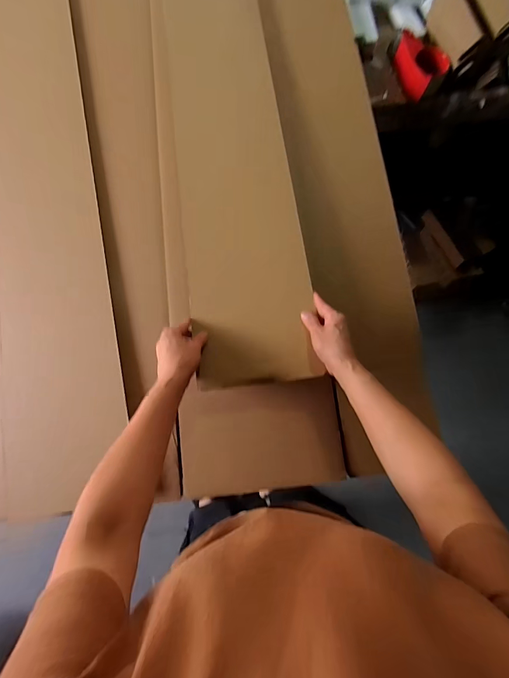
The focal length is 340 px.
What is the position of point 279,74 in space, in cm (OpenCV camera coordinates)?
(5.3, -55.1, 71.7)

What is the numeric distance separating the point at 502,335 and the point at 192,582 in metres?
1.694

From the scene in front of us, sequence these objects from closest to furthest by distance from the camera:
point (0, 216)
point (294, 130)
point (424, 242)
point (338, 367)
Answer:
point (338, 367)
point (294, 130)
point (0, 216)
point (424, 242)

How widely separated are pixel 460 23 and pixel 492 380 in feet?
4.534

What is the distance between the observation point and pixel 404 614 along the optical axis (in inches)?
8.27

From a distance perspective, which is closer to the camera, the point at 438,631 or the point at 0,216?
the point at 438,631

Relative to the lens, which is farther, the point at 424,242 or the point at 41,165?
the point at 424,242

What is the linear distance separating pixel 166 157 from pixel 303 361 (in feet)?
1.695

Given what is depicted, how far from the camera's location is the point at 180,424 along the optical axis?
59.8cm

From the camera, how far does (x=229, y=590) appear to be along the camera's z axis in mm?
235

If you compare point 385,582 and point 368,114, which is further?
point 368,114

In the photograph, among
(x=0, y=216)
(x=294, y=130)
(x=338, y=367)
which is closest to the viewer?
(x=338, y=367)

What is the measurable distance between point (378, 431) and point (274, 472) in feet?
0.796

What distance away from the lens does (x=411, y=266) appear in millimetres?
1243

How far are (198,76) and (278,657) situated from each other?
3.047 ft

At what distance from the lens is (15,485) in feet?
1.951

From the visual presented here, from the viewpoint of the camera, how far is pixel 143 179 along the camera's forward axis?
0.739m

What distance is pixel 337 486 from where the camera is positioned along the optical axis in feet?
3.056

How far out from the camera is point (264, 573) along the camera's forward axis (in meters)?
0.249

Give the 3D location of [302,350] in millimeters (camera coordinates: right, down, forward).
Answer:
(79, 19, 567)

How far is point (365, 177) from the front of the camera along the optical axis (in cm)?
66.2

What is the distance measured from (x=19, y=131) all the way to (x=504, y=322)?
71.03 inches

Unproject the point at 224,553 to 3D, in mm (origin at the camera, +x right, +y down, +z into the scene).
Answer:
(-24, 174, 278)
